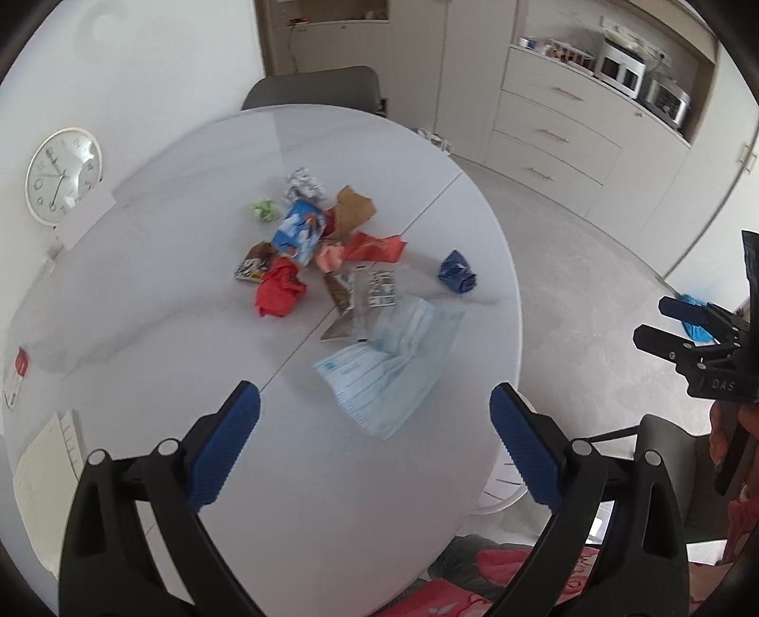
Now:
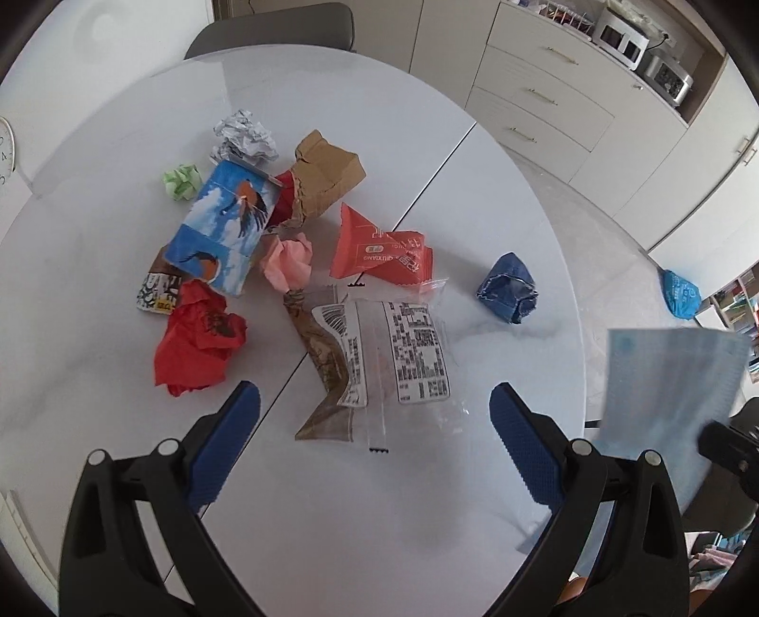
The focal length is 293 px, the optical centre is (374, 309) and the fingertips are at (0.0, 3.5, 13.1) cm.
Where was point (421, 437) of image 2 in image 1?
[384, 335]
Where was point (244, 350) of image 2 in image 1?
[302, 300]
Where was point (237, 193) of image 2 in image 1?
[306, 217]
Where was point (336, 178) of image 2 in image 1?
[358, 212]
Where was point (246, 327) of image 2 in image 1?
[306, 286]
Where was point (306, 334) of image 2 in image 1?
[336, 292]
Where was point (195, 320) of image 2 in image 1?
[281, 276]
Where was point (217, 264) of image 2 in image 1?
[296, 250]
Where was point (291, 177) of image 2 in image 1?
[334, 211]
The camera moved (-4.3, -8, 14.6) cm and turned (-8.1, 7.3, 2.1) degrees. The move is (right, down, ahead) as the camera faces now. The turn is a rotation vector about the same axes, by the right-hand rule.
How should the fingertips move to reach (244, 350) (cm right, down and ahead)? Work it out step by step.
Same point in image 1: (302, 300)
Lens distortion: small
Corrected for the turn = (302, 300) rotated by (8.1, -7.3, -2.1) degrees = (258, 260)
Parallax in y = 260 - 350 = -90 px
Pixels from centre = 260 - 309 = -49 px
Depth = (focal length * move down - pixels from centre * move ahead) / parallax = (293 * (-8) - (-49) * 14.6) / (-90) = (-2344 - (-715.4)) / (-90) = -1628.6 / (-90) = 18.1 cm
Right of the camera ~ -8.6 cm
Down from the camera ~ 2.7 cm
Offset = (right, down, depth) - fingertips = (-8.6, 2.7, 18.1) - (0.0, 3.5, 13.1) = (-8.6, -0.8, 5.0) cm
Between the fingers? no
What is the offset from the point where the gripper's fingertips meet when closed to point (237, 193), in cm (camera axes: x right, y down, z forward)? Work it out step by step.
Same point in image 1: (306, 217)
Lens distortion: too large to triangulate
Depth ~ 15.2 cm
Right of the camera ~ -8.2 cm
Down from the camera ~ -7.0 cm
Offset = (right, down, depth) - fingertips = (-8.2, -7.0, 15.2) - (0.0, 3.5, 13.1) = (-8.2, -10.5, 2.1) cm
Between the fingers? no
